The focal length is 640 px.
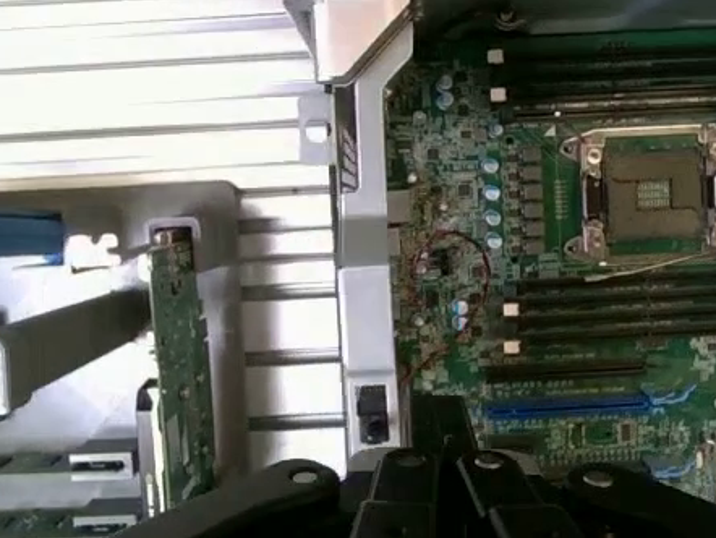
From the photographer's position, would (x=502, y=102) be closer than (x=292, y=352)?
Yes

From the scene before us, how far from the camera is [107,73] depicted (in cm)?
37.9

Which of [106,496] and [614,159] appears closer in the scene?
[614,159]

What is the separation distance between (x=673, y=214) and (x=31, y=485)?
40.5cm

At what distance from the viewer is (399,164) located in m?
0.35

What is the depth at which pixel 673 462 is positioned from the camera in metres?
0.36

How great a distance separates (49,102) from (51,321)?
0.16 meters

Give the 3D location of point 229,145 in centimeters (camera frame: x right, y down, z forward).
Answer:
(-7.6, -7.4, 37.8)

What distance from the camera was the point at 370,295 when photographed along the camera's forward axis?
209 mm

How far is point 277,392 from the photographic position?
39.1 centimetres

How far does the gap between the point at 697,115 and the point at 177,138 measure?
299 mm

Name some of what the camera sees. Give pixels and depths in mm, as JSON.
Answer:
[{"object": "bare processor socket", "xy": [653, 185], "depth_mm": 347}, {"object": "motherboard", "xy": [647, 373], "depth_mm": 353}, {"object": "slatted table", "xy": [80, 33], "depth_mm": 378}, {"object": "tall green expansion card", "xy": [182, 373], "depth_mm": 331}, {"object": "ram", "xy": [12, 461], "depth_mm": 383}, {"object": "gray holder", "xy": [80, 342], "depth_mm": 311}]

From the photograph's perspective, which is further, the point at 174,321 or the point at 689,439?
the point at 689,439

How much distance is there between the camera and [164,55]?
376 mm

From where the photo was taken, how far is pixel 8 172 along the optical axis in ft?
1.27

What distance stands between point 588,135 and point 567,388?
0.14 m

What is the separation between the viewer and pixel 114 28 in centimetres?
37.7

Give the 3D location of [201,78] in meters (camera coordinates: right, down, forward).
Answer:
(-0.092, -0.113, 0.376)
